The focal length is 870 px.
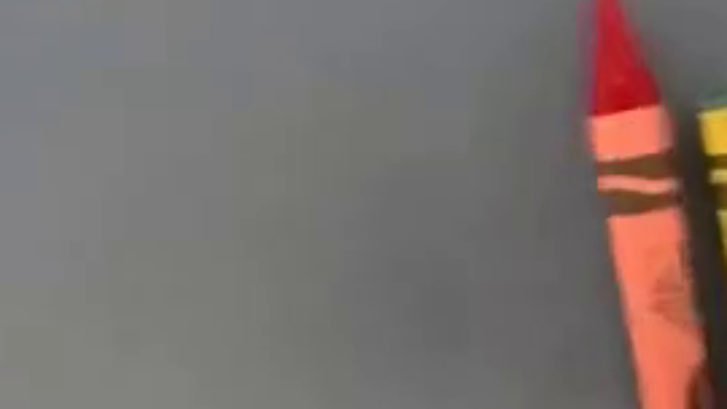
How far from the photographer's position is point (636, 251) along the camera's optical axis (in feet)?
0.325

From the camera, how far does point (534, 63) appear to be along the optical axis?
0.346 feet

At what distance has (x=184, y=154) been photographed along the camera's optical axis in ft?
0.390

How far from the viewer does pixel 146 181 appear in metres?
0.121

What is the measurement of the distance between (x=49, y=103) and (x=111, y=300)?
0.087 ft

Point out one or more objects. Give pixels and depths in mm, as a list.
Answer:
- red crayon (661,321): 100 mm

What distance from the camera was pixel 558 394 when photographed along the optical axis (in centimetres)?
11.2

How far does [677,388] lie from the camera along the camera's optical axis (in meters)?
0.101

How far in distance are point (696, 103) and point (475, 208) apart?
0.030 m

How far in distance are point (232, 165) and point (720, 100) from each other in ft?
0.201

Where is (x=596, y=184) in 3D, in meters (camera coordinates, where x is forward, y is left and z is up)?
(0.106, -0.029, 0.003)

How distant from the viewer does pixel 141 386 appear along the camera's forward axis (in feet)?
0.417

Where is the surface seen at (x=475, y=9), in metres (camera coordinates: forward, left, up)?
(0.106, -0.014, 0.023)

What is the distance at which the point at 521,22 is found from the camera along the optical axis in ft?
0.344

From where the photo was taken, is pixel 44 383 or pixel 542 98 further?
pixel 44 383

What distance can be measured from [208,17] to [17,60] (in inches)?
1.04

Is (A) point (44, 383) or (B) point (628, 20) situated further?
(A) point (44, 383)
